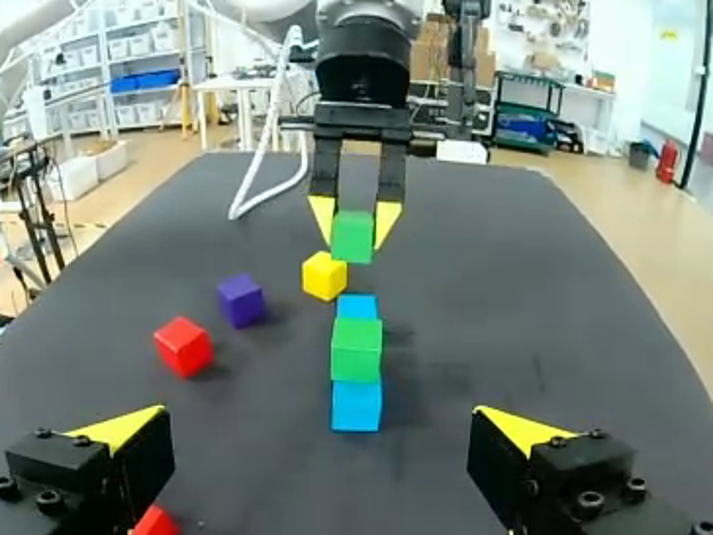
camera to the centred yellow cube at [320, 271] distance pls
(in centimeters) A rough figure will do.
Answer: It's about 37 centimeters away.
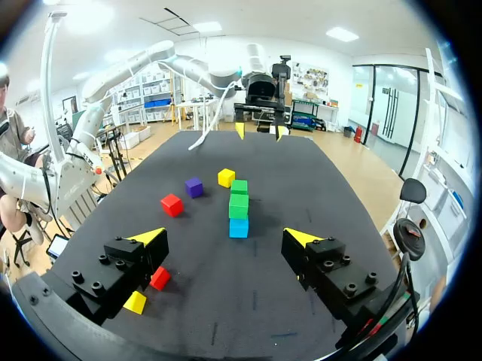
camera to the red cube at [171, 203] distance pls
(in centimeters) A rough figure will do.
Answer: It's about 28 centimeters away.
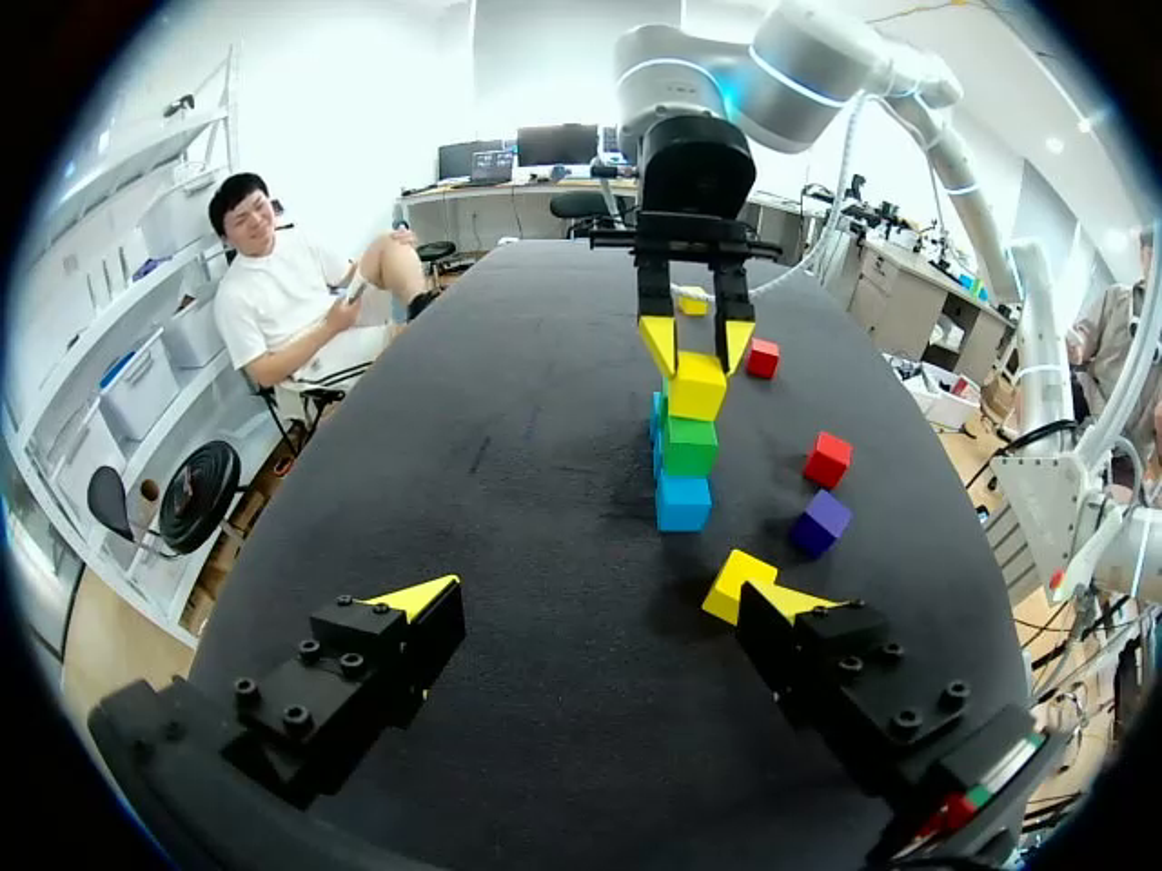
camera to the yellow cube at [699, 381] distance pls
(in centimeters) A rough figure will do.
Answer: It's about 22 centimeters away.
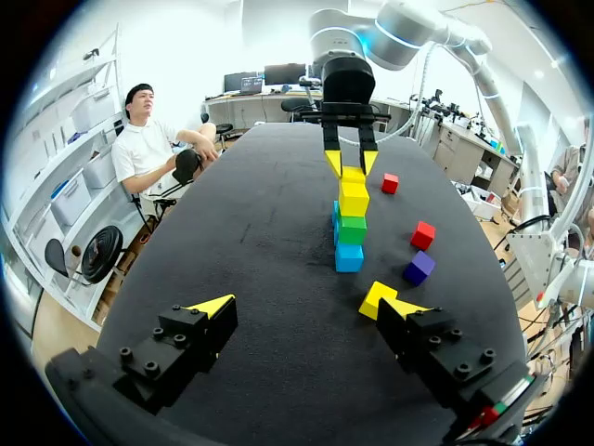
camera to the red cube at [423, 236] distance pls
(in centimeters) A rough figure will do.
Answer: It's about 26 centimeters away.
